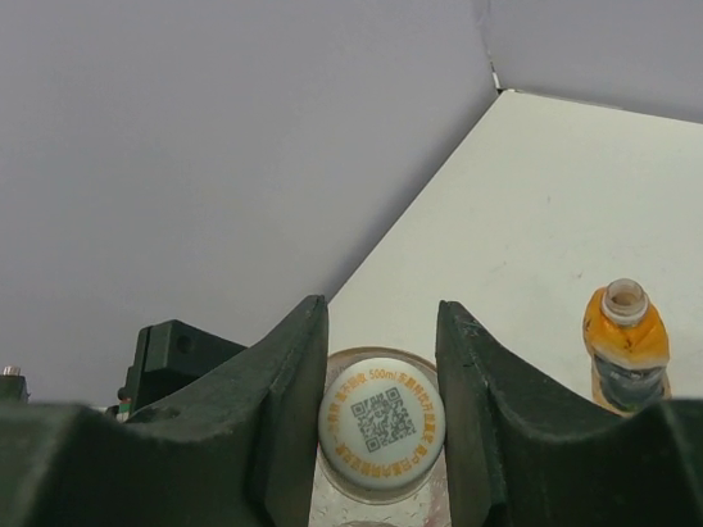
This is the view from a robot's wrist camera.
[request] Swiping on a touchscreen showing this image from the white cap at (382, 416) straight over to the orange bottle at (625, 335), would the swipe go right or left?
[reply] Right.
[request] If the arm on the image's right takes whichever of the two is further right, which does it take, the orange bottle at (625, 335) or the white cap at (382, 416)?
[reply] The orange bottle.
